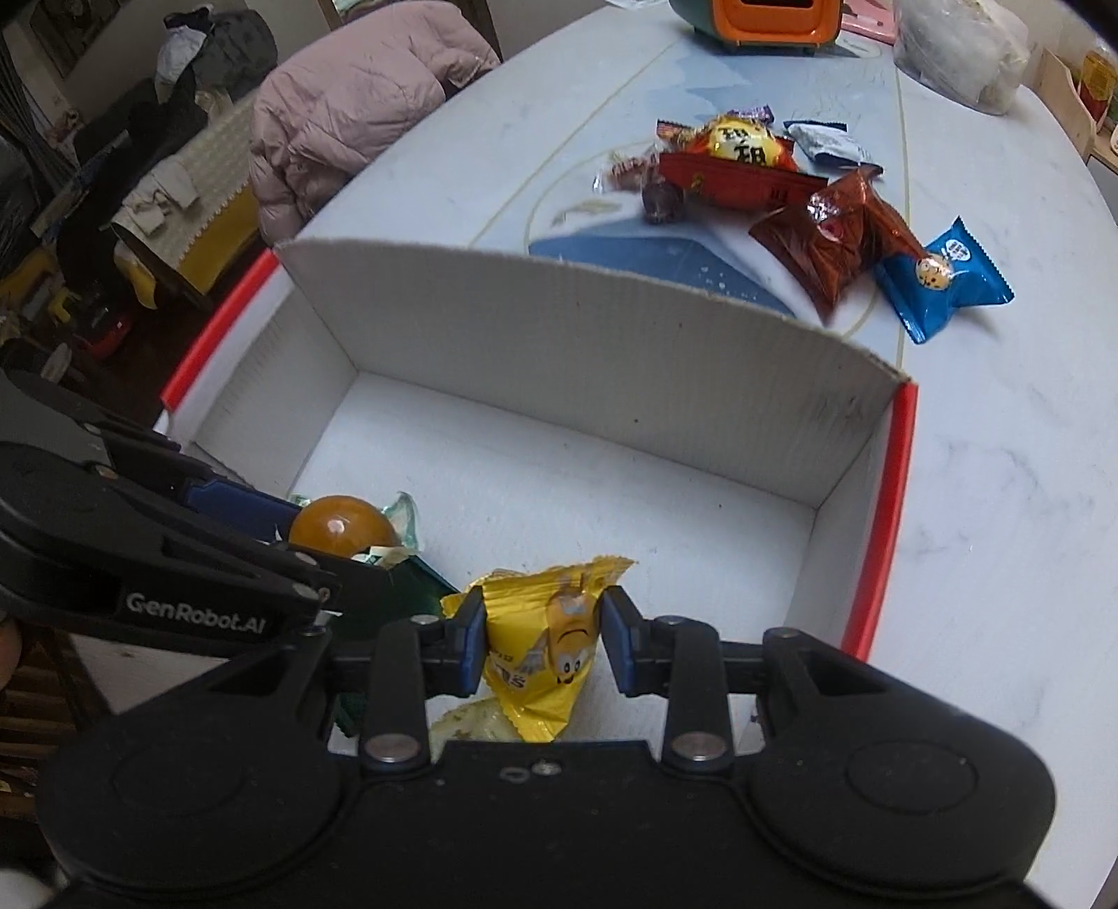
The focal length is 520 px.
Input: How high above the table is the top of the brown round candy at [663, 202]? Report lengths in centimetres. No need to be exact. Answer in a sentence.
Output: It reaches 3 cm.
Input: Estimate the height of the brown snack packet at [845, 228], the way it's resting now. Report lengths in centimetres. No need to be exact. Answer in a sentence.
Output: I'd say 6 cm.
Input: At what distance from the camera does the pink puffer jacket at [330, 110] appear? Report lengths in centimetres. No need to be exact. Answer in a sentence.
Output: The depth is 76 cm.
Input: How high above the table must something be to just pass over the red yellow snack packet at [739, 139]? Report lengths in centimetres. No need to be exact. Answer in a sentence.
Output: It reaches 6 cm.
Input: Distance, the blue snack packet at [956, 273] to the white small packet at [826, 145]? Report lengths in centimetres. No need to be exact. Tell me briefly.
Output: Best guess: 17 cm.
